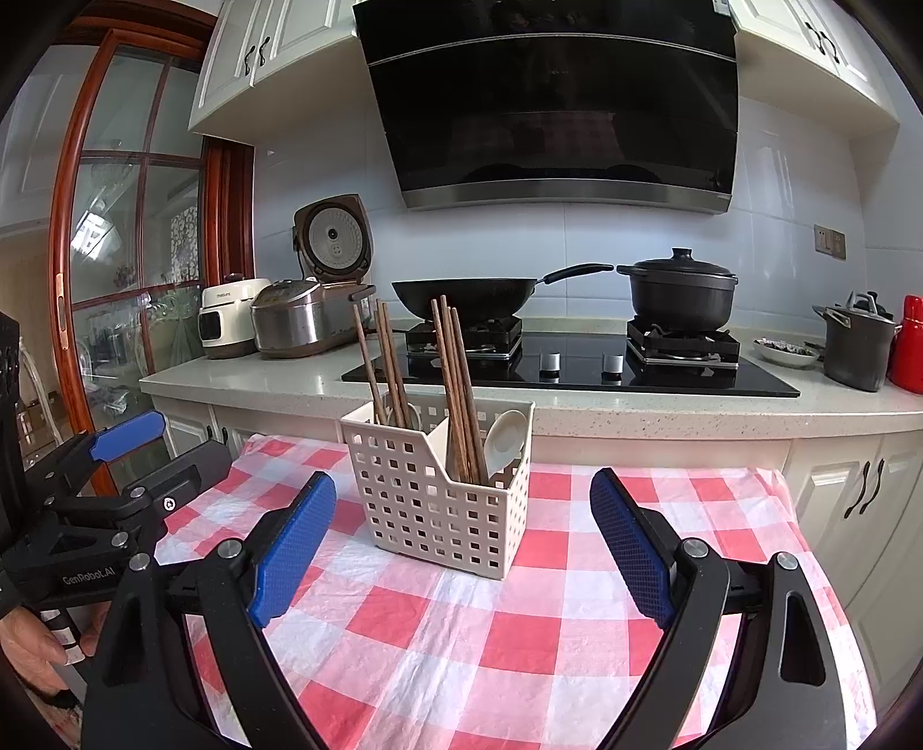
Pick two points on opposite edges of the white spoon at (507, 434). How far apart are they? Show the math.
True size ≈ 6.3 cm
Opposite edges: (487, 471), (521, 412)
Size in pixels = sqrt((521 - 487)^2 + (471 - 412)^2) = 68 px
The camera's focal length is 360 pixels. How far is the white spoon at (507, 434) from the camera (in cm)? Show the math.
Distance from the camera = focal length * true size / size in pixels = 360 * 6.3 / 68 = 33.4 cm
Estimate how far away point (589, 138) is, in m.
0.676
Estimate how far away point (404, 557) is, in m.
0.325
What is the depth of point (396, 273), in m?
1.086
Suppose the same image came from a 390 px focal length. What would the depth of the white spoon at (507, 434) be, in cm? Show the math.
Distance from the camera = focal length * true size / size in pixels = 390 * 6.3 / 68 = 36.1 cm
